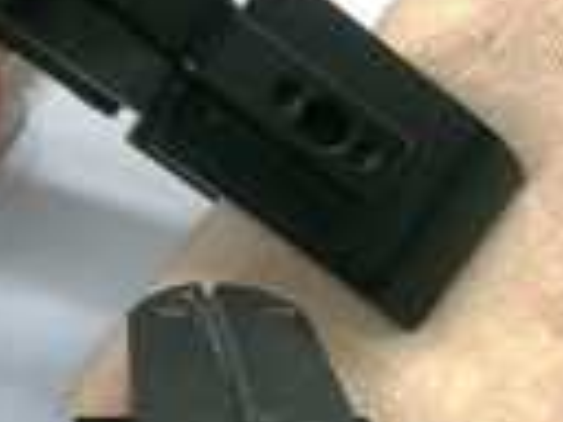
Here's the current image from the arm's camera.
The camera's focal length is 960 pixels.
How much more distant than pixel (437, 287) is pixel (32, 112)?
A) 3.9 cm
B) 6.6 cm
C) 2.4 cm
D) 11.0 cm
B
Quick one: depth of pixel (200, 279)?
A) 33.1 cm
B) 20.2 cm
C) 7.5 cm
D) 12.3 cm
D
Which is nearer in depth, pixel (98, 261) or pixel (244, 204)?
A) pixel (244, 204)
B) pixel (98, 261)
A
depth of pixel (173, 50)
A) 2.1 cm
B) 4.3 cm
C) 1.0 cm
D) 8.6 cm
D
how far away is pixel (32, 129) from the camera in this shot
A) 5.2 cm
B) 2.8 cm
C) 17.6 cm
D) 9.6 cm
C
